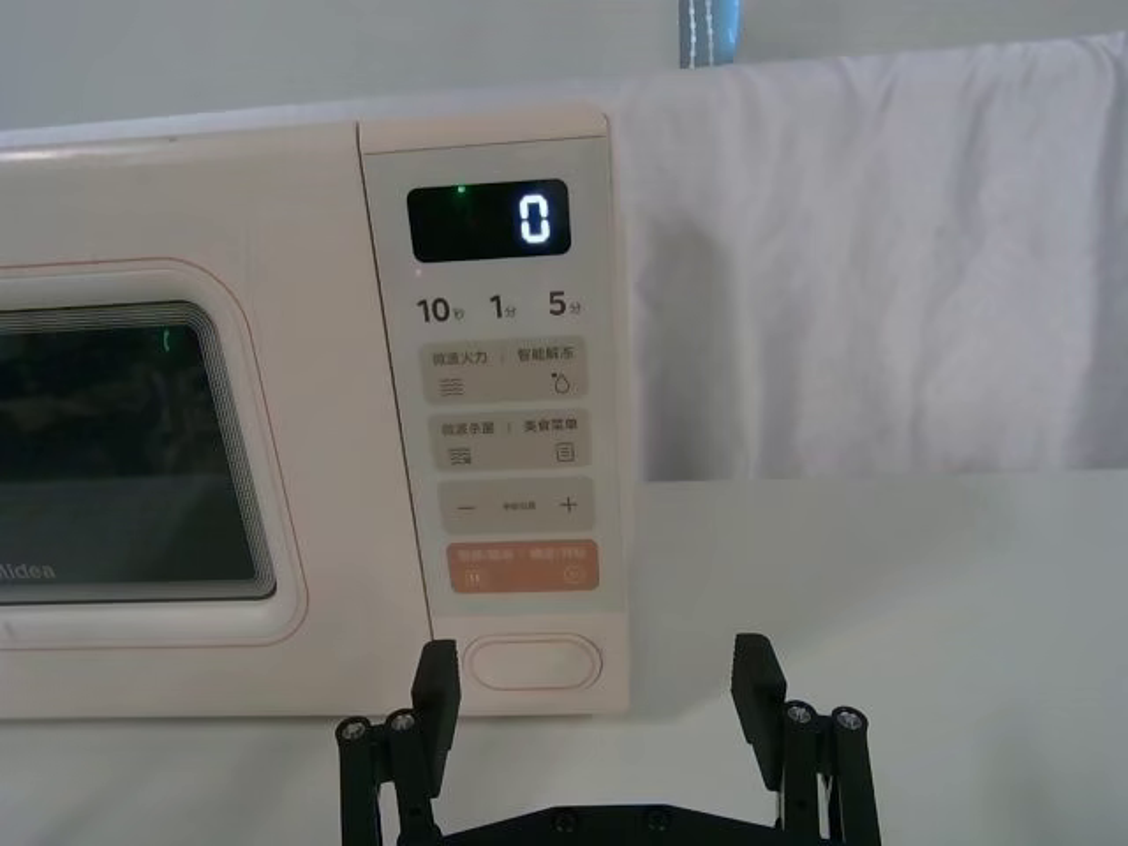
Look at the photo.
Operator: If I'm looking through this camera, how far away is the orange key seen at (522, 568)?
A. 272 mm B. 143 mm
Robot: A
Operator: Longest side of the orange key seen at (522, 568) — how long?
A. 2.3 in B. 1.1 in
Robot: A
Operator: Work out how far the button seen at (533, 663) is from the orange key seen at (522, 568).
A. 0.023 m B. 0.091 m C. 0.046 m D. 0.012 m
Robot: C
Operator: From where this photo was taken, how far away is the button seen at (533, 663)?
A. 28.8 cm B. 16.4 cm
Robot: A
